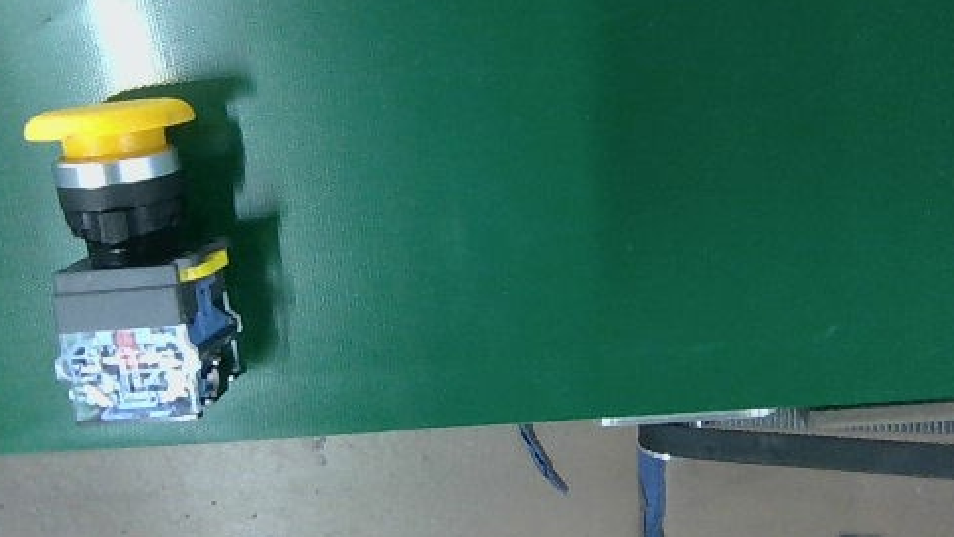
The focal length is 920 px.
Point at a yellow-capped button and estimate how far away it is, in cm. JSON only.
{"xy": [125, 127], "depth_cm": 22.2}
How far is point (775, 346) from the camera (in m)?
0.24
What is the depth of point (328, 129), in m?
0.24
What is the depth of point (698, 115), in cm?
23.2
